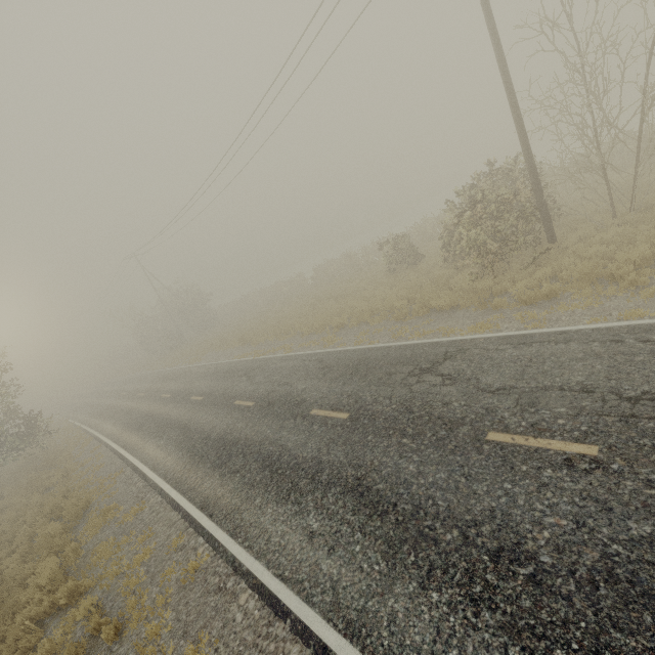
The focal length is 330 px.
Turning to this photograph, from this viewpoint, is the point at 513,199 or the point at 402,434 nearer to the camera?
the point at 402,434

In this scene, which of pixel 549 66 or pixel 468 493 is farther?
pixel 549 66

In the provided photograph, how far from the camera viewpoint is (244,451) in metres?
9.30

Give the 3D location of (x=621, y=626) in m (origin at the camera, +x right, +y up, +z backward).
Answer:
(2.73, -2.78, -3.04)

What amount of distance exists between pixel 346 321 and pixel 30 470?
71.1 ft

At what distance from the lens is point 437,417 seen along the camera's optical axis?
668cm

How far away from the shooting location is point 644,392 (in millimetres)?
4977

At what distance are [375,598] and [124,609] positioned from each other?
5601 mm

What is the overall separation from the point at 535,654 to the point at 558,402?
11.8 feet

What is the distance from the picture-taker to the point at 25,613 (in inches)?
294

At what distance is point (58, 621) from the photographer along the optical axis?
7188mm

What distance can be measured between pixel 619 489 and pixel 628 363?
8.74 feet

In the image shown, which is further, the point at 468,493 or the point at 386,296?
the point at 386,296

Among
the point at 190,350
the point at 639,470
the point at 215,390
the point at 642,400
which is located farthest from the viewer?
the point at 190,350

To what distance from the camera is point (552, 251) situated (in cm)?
1074

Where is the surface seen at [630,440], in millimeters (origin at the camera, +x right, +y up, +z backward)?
(4104, -1530, -4430)

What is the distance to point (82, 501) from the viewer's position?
11664 millimetres

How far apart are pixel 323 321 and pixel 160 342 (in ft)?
99.7

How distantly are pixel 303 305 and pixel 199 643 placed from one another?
19.6 m

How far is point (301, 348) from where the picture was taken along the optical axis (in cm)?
1617

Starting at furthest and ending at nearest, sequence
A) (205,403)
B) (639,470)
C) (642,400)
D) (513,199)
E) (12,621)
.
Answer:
(205,403) → (513,199) → (12,621) → (642,400) → (639,470)

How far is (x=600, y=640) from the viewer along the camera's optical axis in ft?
9.96
